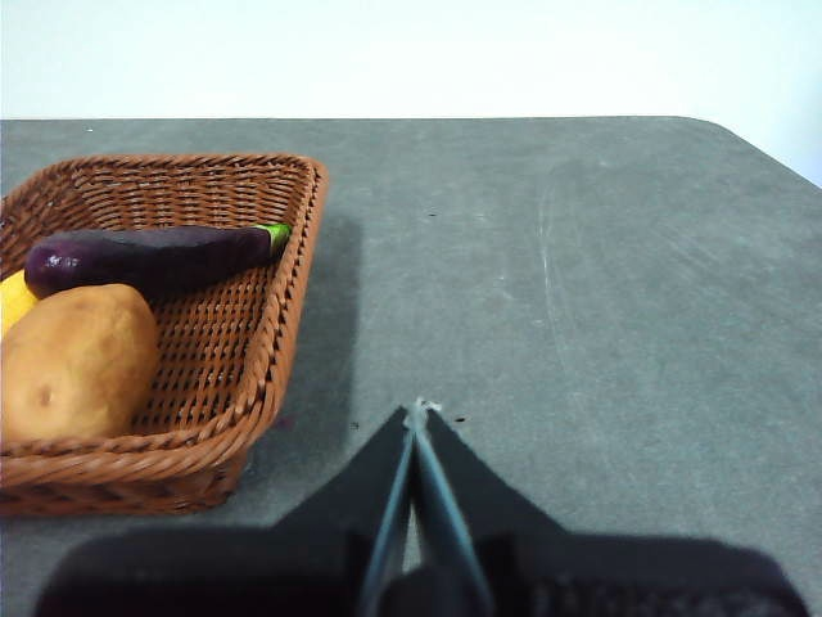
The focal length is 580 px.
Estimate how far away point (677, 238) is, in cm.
46.3
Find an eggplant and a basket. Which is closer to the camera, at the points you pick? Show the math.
Eggplant: pixel (156, 257), depth ~ 31.0 cm
Basket: pixel (276, 339), depth ~ 24.5 cm
Compare the depths: 24.5 < 31.0
Answer: basket
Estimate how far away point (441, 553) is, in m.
0.094
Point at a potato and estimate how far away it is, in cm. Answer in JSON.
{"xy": [77, 364], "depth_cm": 22.8}
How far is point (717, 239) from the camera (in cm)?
46.1
